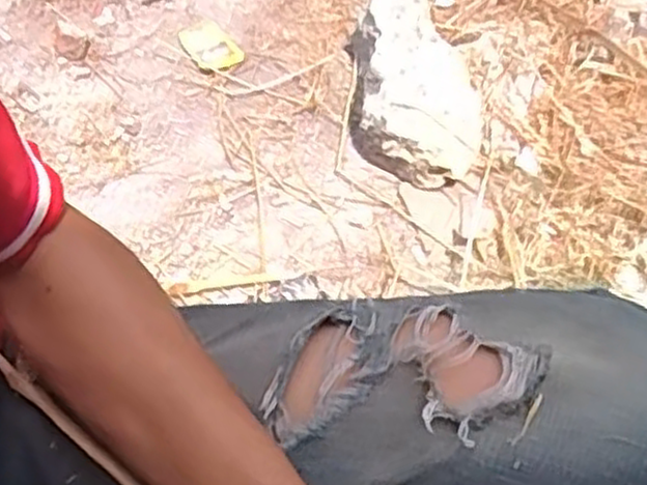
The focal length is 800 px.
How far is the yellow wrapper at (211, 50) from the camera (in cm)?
121.0
